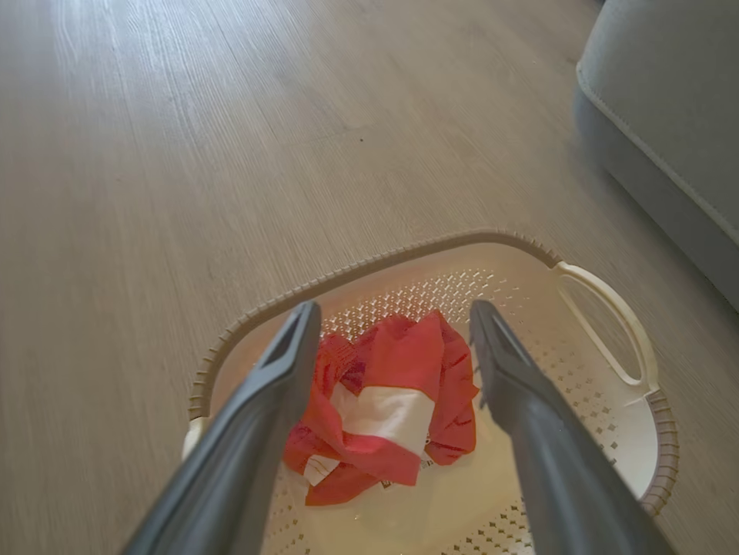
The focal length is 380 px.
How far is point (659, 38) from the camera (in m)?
0.387
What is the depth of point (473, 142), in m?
0.593
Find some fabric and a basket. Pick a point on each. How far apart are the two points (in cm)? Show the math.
Fabric: at (389, 409), depth: about 26.6 cm
Basket: at (455, 515), depth: about 33.1 cm
Offset across the image: about 13.3 cm
Depth offset = 33.1 - 26.6 = 6.5 cm
Total distance = sqrt(offset across the image^2 + depth offset^2) = sqrt(13.3^2 + 6.5^2) = 14.8 cm
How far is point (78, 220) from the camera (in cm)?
46.1
